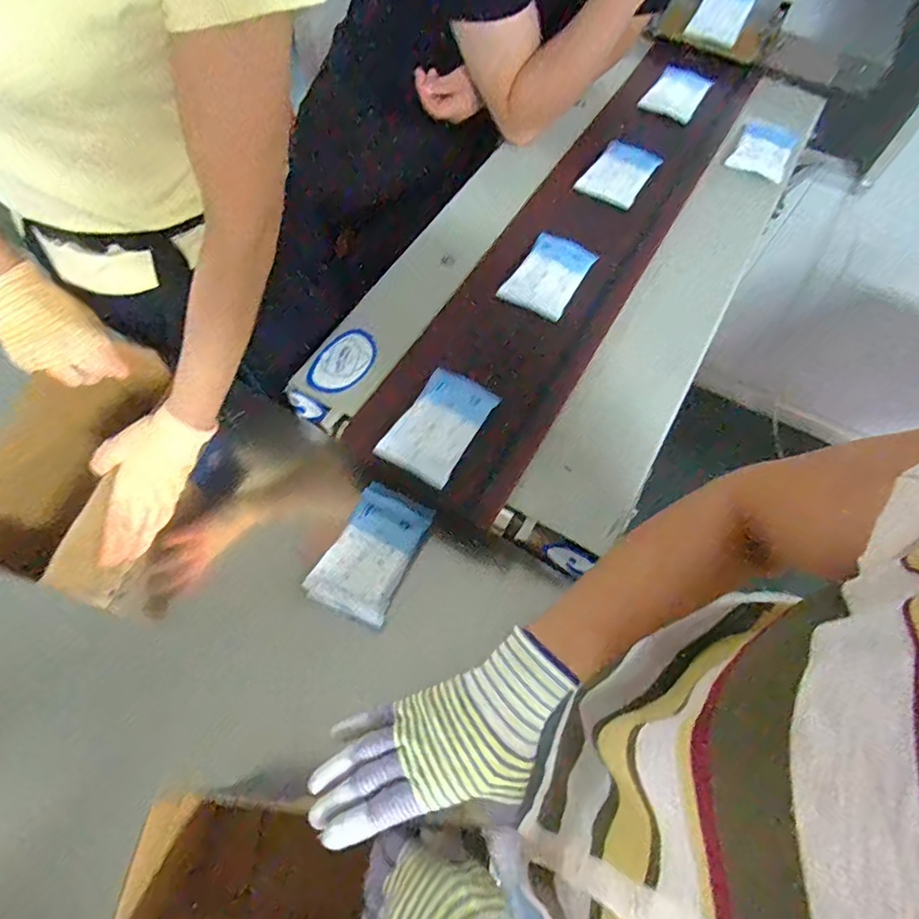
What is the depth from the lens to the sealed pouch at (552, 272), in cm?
73.3
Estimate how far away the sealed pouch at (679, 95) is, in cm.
90.5
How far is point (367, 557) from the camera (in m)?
0.604
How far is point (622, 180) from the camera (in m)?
0.817
